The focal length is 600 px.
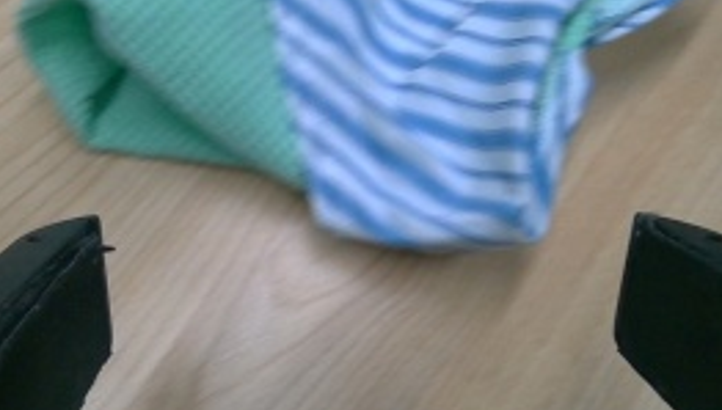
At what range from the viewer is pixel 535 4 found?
6.05 inches

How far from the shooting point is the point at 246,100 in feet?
0.471

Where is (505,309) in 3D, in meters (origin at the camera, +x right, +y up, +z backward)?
(0.033, -0.025, -0.144)

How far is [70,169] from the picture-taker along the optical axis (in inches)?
5.72

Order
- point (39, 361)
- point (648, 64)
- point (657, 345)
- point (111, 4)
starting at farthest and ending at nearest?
point (648, 64) → point (111, 4) → point (657, 345) → point (39, 361)

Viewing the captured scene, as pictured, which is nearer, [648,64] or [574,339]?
[574,339]

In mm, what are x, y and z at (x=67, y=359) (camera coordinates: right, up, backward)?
(-40, -21, -77)

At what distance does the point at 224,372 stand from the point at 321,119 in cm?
6.4

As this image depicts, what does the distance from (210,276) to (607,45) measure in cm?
13.3

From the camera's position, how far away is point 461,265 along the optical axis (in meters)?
0.148

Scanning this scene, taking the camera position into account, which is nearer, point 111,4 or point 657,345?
point 657,345

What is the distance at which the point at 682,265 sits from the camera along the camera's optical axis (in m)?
0.085

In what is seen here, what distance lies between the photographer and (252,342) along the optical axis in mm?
133

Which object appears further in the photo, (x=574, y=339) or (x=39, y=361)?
(x=574, y=339)

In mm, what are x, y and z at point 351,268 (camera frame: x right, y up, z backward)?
(-3, -15, -144)

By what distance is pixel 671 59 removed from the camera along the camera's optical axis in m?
0.185

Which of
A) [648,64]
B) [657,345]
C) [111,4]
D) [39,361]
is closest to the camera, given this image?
[39,361]

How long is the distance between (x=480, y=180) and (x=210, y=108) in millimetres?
66

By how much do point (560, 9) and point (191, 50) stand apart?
3.57 inches

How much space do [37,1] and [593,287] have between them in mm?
151

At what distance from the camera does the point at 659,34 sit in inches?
7.44

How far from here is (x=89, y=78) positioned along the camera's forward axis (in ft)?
0.490

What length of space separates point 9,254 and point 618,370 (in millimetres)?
127
